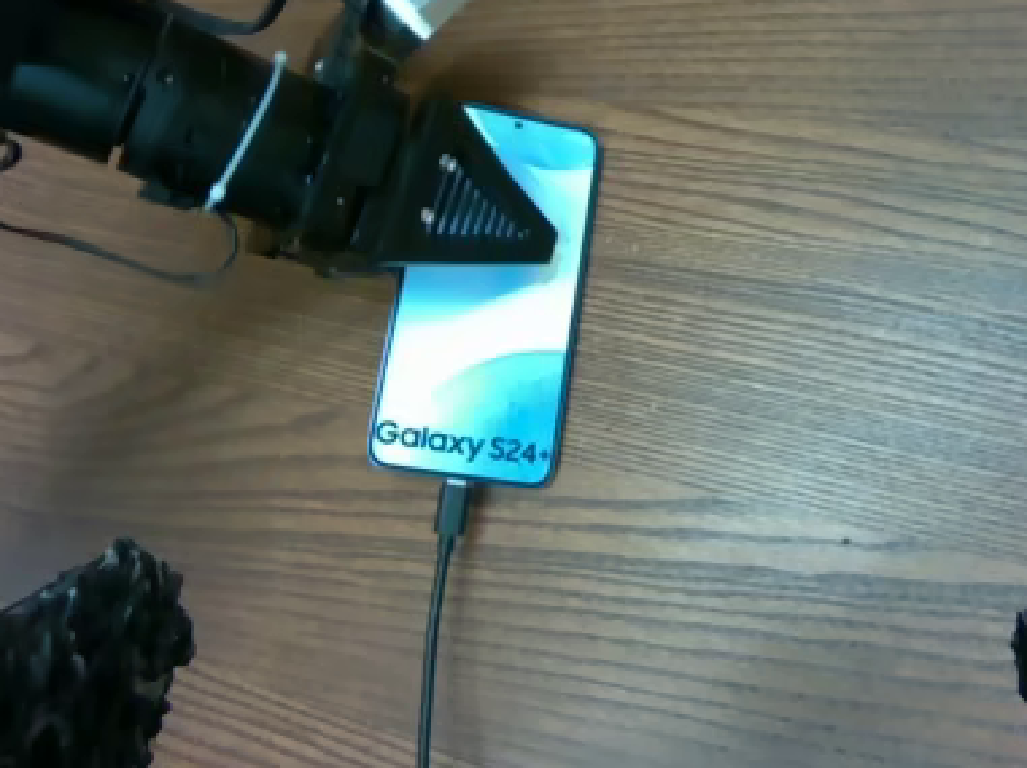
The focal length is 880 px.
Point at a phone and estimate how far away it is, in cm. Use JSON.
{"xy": [483, 319], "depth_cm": 36.5}
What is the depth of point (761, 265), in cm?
36.5
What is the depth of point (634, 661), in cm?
33.6
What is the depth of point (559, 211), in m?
0.380
